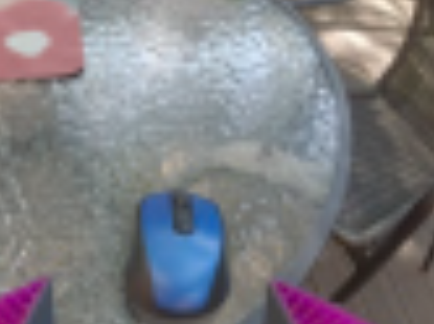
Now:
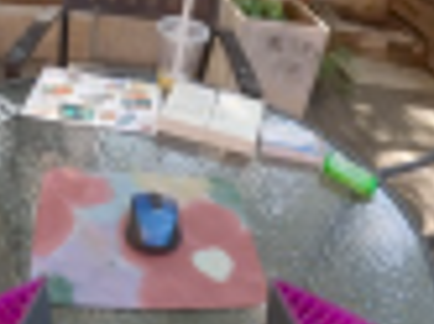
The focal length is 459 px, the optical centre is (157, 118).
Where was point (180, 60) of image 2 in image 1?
out of view
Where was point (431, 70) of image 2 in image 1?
out of view
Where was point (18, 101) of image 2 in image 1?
out of view
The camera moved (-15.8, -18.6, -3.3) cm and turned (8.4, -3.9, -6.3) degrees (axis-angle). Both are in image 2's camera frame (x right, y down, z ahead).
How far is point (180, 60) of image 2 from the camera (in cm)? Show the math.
Same point in image 1: out of view, so can't triangulate
Depth by eye ≈ 75.4 cm
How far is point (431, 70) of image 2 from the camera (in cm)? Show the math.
Same point in image 1: out of view, so can't triangulate
Depth by eye ≈ 307.5 cm
